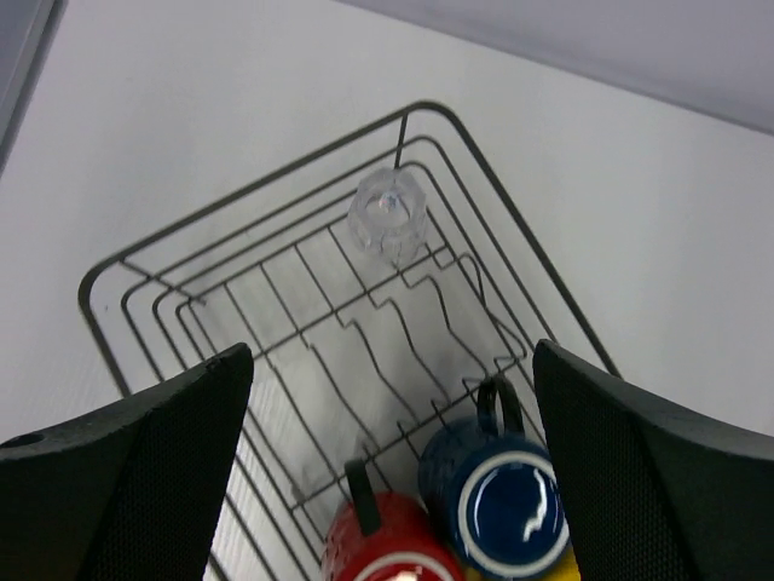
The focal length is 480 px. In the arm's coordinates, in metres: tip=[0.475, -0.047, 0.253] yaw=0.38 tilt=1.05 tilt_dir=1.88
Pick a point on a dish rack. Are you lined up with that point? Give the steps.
Dish rack: at (375, 351)
Where the gripper would land, going straight down: (355, 365)
Gap right in the image ≈ 0.016 m
Gap up in the image ≈ 0.011 m
Image right, in the arm's axes = (cos(yaw), sin(yaw)) = (cos(0.38), sin(0.38)) = (0.929, 0.371)
Image up, in the arm's axes = (-sin(yaw), cos(yaw)) = (-0.371, 0.929)
Move = gap right × image right + gap up × image up = 0.016 × (0.929, 0.371) + 0.011 × (-0.371, 0.929) = (0.011, 0.016) m
Target = tip + move = (0.475, -0.047) + (0.011, 0.016) = (0.486, -0.031) m
Length of the move = √(0.011² + 0.016²) = 0.019 m
Lined up (within 0.02 m)? 0.019 < 0.02, so yes
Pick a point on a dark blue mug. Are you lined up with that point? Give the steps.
Dark blue mug: at (487, 481)
Where the gripper would land, going straight down: (355, 365)
Gap right in the image ≈ 0.074 m
Gap up in the image ≈ -0.070 m
Image right, in the arm's axes = (cos(yaw), sin(yaw)) = (cos(0.38), sin(0.38)) = (0.929, 0.371)
Image up, in the arm's axes = (-sin(yaw), cos(yaw)) = (-0.371, 0.929)
Move = gap right × image right + gap up × image up = 0.074 × (0.929, 0.371) + (-0.070) × (-0.371, 0.929) = (0.095, -0.038) m
Target = tip + move = (0.475, -0.047) + (0.095, -0.038) = (0.570, -0.085) m
Length of the move = √(0.095² + (-0.038)²) = 0.102 m
Lined up (within 0.02 m)? 0.102 ≥ 0.02, so no
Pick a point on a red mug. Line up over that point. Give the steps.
Red mug: at (382, 539)
Where the gripper would land, going straight down: (355, 365)
Gap right in the image ≈ 0.012 m
Gap up in the image ≈ -0.101 m
Image right, in the arm's axes = (cos(yaw), sin(yaw)) = (cos(0.38), sin(0.38)) = (0.929, 0.371)
Image up, in the arm's axes = (-sin(yaw), cos(yaw)) = (-0.371, 0.929)
Move = gap right × image right + gap up × image up = 0.012 × (0.929, 0.371) + (-0.101) × (-0.371, 0.929) = (0.049, -0.089) m
Target = tip + move = (0.475, -0.047) + (0.049, -0.089) = (0.524, -0.136) m
Length of the move = √(0.049² + (-0.089)²) = 0.102 m
Already lined up (within 0.02 m)? 0.102 ≥ 0.02, so no
